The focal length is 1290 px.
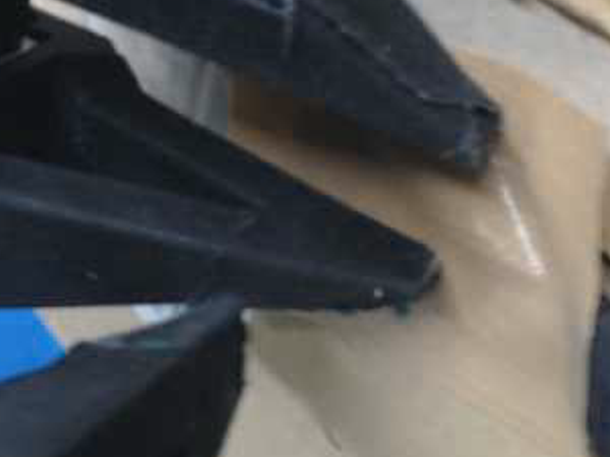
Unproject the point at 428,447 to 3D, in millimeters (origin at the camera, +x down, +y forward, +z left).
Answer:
(32, 187, -18)

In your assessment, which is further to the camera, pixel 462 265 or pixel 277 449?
pixel 277 449

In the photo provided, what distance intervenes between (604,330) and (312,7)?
0.05 meters

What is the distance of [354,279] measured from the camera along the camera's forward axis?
0.546 feet

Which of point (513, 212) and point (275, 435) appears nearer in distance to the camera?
point (513, 212)

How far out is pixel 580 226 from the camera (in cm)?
15.1

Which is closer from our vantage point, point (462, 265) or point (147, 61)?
point (462, 265)

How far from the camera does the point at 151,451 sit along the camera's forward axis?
111mm

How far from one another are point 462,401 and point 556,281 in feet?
0.09

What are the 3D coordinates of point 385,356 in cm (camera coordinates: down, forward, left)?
(1.9, 19.1, -1.2)

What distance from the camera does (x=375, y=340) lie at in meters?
0.19

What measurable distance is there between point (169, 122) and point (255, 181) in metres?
0.02

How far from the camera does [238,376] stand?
14.9 centimetres

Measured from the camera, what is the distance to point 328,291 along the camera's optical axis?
167 mm

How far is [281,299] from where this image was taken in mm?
168

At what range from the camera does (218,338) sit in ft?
0.44

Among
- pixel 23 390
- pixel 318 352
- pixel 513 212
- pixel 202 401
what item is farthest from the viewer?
pixel 318 352

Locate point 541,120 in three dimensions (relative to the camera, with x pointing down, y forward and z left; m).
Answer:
(-0.013, 0.156, -0.029)

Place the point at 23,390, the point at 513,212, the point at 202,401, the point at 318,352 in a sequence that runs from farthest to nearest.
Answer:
the point at 318,352 > the point at 513,212 > the point at 202,401 > the point at 23,390

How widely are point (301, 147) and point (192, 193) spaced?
0.02m

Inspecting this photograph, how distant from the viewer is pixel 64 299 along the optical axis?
168 millimetres
